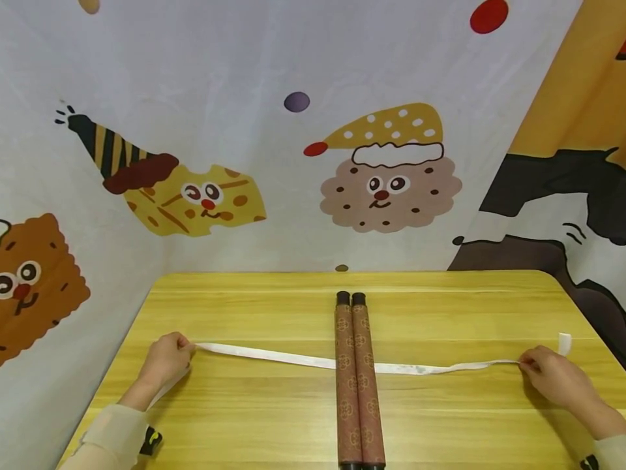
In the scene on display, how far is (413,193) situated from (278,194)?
0.266 m

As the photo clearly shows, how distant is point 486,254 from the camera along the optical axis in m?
0.736

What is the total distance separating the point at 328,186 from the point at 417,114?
201 millimetres

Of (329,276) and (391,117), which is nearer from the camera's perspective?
(391,117)

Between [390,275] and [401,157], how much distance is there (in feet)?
1.203

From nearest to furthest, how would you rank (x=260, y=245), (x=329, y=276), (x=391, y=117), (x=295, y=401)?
(x=391, y=117) < (x=295, y=401) < (x=260, y=245) < (x=329, y=276)

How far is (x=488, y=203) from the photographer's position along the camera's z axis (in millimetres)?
617

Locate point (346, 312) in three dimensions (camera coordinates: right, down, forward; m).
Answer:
(0.072, 0.186, 0.660)

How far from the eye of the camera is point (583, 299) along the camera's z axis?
0.700 m

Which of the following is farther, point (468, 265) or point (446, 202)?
point (468, 265)

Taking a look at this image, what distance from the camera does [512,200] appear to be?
0.606m

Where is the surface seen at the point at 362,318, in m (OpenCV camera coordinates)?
(0.105, 0.196, 0.646)

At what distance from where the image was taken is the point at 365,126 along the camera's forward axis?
48.8cm

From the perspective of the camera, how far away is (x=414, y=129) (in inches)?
19.53

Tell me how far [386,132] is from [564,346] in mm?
606

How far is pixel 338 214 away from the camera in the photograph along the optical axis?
0.638 m

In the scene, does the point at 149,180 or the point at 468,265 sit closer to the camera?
the point at 149,180

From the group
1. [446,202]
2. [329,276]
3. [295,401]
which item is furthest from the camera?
[329,276]

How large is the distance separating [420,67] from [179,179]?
0.446 m

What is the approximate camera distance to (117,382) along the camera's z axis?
58.3 cm

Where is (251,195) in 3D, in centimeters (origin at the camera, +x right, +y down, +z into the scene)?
(-11.9, -8.5, 59.2)

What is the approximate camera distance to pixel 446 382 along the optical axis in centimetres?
57.7

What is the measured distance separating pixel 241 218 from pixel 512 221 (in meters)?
0.594
